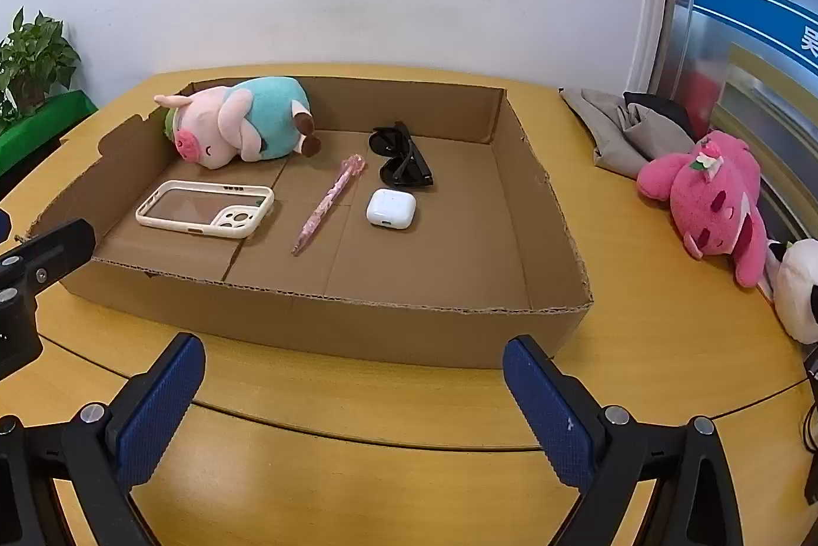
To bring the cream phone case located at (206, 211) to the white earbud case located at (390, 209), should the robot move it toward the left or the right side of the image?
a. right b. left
a

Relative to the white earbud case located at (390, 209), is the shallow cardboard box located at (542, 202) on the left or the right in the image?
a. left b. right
b

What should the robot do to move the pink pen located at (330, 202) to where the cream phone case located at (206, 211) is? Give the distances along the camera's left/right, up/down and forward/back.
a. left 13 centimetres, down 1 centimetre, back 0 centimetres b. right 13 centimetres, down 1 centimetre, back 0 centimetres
a

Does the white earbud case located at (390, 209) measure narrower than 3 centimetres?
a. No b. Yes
a

